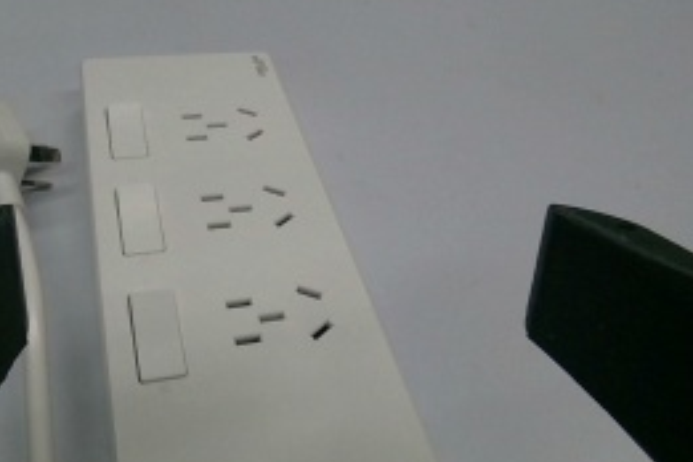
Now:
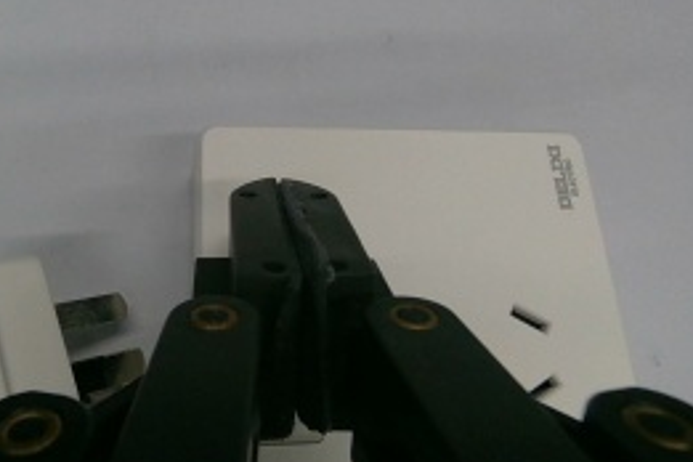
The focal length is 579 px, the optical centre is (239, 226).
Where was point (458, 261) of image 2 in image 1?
[210, 95]
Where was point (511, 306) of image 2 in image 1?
[236, 107]
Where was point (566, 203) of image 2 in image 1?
[262, 74]
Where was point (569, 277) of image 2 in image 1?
[264, 97]
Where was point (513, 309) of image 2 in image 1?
[238, 108]
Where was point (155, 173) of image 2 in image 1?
[63, 106]
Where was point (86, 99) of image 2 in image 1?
[23, 80]
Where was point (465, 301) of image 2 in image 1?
[215, 108]
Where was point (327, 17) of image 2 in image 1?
[152, 41]
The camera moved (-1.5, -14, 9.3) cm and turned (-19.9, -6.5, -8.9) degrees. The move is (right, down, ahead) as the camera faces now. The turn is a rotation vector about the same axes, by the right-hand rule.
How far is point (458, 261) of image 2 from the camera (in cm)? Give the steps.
Same point in image 1: (210, 95)
Lens distortion: small
With the camera's turn undone = (210, 95) rotated by (19.9, 6.5, 8.9) degrees = (318, -143)
Shift in y = -143 - 261 = -404 px
Pixels from centre = -143 - 226 = -369 px
Depth = (focal length * move down - pixels from centre * move ahead) / shift = (579 * (-14) - (-369) * 9.3) / (-404) = (-8106 - (-3431.7)) / (-404) = -4674.3 / (-404) = 11.6 cm
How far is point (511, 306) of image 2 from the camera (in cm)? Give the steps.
Same point in image 1: (236, 107)
Lens distortion: small
With the camera's turn undone = (236, 107) rotated by (19.9, 6.5, 8.9) degrees = (346, -124)
Shift in y = -124 - 306 = -430 px
Pixels from centre = -124 - 226 = -350 px
Depth = (focal length * move down - pixels from centre * move ahead) / shift = (579 * (-14) - (-350) * 9.3) / (-430) = (-8106 - (-3255)) / (-430) = -4851 / (-430) = 11.3 cm
